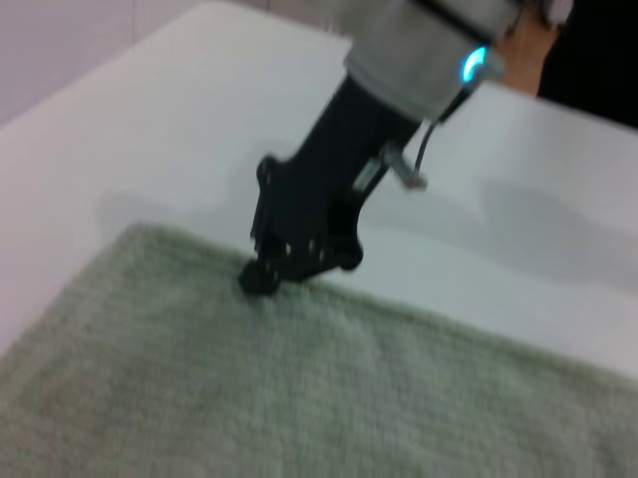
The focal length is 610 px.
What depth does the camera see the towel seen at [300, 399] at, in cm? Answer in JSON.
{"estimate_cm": 32.3}

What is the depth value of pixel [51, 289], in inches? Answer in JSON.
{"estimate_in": 13.9}

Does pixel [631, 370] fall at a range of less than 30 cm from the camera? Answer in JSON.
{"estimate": false}

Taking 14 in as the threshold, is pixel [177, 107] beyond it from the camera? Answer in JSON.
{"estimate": true}

